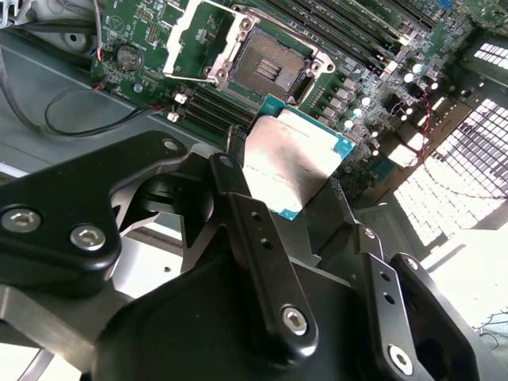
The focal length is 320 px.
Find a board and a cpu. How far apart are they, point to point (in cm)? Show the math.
Board: pixel (131, 24), depth ~ 26.5 cm
Cpu: pixel (294, 155), depth ~ 14.6 cm
Offset in the image plane ~ 17.5 cm
Depth offset = 26.5 - 14.6 = 11.9 cm
Total distance = sqrt(offset in the image plane**2 + depth offset**2) = sqrt(17.5**2 + 11.9**2) = 21.2 cm
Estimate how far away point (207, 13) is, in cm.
25.9
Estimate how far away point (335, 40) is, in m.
0.27
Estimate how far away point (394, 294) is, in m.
0.09
